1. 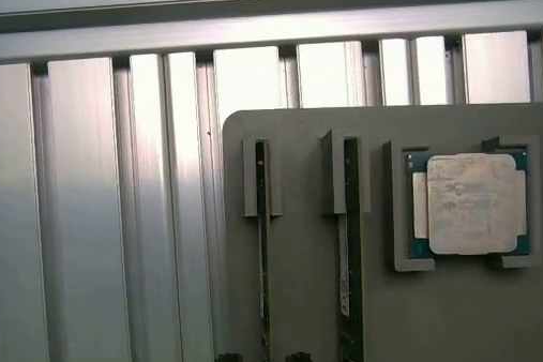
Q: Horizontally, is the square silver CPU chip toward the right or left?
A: Right.
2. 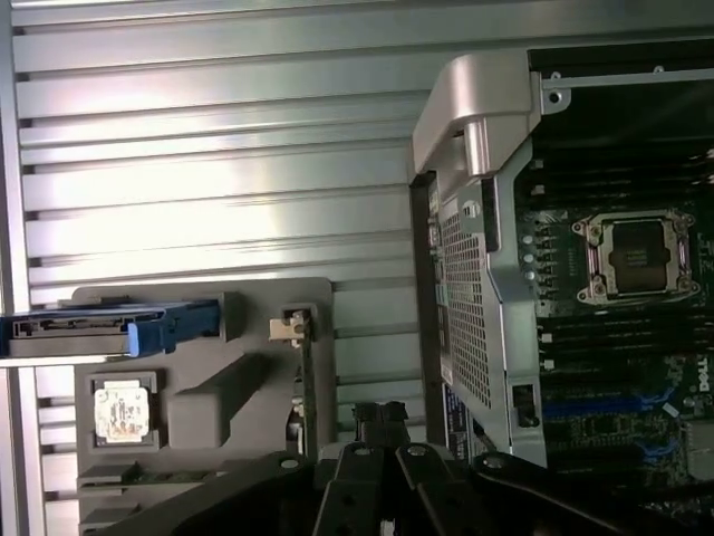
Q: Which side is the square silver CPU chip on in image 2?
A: Left.
